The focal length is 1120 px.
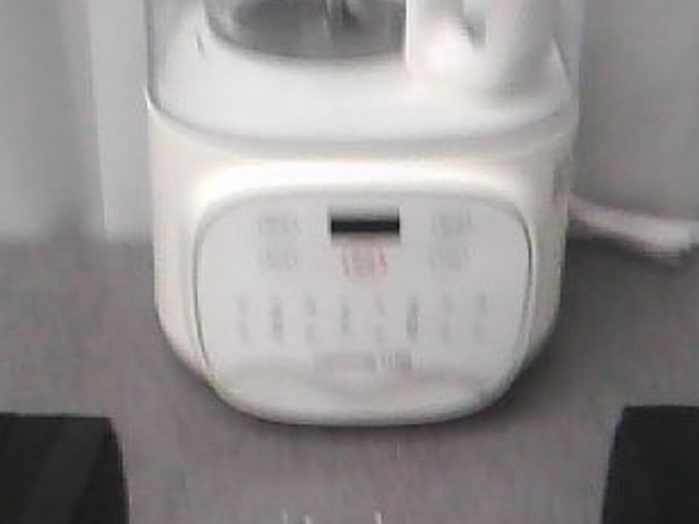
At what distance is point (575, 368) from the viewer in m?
0.60

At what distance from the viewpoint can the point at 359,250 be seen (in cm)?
47.8

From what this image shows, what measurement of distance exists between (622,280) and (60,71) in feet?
1.16

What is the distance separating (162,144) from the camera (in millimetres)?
491

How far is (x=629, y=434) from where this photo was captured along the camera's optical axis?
0.353ft

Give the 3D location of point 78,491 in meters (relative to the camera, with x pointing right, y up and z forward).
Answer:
(-0.023, -0.020, 0.099)

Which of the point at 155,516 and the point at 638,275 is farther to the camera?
the point at 638,275

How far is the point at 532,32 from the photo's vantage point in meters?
0.46

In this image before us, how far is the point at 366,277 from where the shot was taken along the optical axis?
0.49 meters

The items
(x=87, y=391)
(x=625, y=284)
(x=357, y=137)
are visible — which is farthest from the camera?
(x=625, y=284)

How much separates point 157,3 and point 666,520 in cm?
51.0

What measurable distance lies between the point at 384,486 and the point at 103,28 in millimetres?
298

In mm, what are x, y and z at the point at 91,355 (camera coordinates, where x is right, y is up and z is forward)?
(-138, -49, 610)

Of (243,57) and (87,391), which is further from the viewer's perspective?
(87,391)

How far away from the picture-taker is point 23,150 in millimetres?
673

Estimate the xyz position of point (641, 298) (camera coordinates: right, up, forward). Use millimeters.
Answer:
(169, -21, 651)

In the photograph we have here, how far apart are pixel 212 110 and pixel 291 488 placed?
7.10 inches

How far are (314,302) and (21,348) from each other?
0.670 ft

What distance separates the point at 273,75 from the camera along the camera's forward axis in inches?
19.25

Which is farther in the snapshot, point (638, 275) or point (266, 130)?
point (638, 275)

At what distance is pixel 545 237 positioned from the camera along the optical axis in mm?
496

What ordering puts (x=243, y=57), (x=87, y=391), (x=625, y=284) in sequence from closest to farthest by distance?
(x=243, y=57), (x=87, y=391), (x=625, y=284)

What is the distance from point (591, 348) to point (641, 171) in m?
0.13
